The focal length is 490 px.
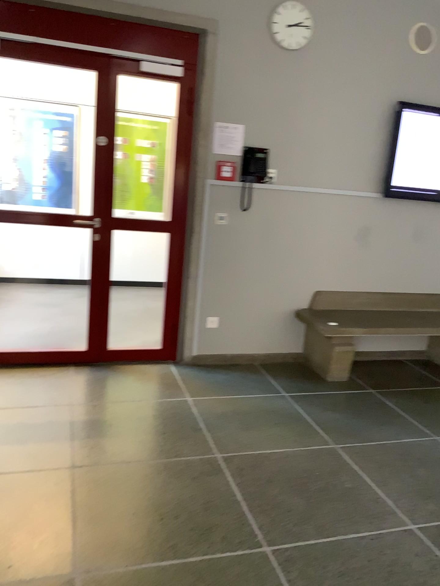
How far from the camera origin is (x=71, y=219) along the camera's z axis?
343cm

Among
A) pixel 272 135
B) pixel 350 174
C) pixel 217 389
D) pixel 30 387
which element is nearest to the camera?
pixel 30 387

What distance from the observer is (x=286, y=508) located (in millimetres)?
2182

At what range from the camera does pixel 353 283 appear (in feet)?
13.5

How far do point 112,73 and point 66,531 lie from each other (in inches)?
108

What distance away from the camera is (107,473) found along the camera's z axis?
7.60ft

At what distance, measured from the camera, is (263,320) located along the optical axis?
3.96 meters

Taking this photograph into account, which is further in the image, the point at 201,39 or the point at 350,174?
the point at 350,174

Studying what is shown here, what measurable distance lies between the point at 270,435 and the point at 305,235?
1.70 meters

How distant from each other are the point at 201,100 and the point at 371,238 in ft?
5.80

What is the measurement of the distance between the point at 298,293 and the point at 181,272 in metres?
0.99

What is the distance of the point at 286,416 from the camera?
306 cm

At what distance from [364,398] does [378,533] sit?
143cm

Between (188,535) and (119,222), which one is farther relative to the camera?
(119,222)

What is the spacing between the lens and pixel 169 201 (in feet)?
11.7

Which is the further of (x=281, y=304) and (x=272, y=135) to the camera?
(x=281, y=304)

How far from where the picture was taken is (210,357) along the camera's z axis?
388 centimetres

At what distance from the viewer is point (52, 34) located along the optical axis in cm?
310

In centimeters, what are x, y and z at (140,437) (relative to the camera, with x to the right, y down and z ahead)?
(-43, 82, 266)

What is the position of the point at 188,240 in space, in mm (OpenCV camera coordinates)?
(-233, -345, 3643)

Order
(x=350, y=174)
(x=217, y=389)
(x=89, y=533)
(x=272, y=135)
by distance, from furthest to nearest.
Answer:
(x=350, y=174) → (x=272, y=135) → (x=217, y=389) → (x=89, y=533)

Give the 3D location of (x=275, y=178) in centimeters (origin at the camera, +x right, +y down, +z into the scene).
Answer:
(43, -82, 372)

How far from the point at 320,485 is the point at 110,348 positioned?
1944 mm
